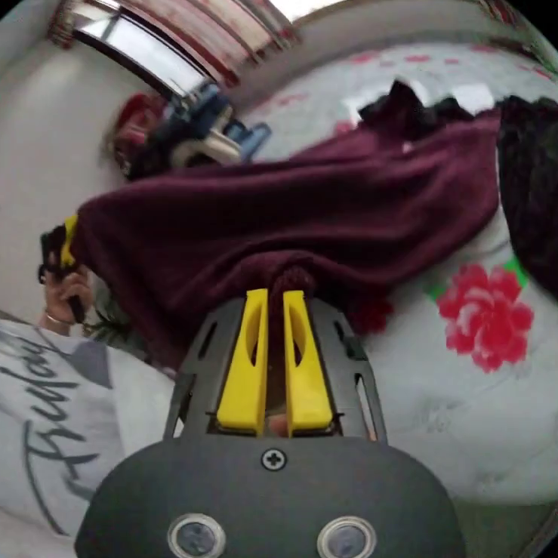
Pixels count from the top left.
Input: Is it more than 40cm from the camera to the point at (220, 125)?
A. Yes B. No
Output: A
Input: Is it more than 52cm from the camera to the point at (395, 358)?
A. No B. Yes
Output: A
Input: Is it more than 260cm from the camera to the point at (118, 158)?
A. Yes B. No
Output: B
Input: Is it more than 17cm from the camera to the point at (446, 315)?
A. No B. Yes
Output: B
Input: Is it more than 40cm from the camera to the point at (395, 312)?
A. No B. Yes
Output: A
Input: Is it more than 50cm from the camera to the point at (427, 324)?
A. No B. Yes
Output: A
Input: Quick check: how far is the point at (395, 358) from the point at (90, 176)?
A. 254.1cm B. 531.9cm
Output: A
